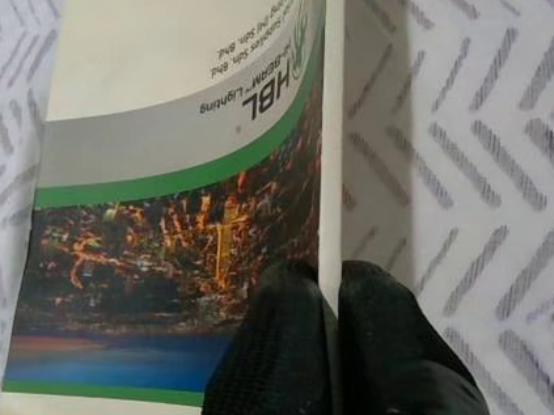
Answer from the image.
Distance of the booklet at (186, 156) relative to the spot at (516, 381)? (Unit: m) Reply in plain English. ~0.136 metres
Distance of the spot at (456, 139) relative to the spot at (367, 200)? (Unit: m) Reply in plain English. ~0.038 metres
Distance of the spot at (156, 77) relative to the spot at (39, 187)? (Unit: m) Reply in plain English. ~0.074 metres
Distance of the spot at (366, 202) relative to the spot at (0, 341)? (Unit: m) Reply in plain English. ~0.172 metres
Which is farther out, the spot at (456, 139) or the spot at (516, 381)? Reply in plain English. The spot at (456, 139), by depth.
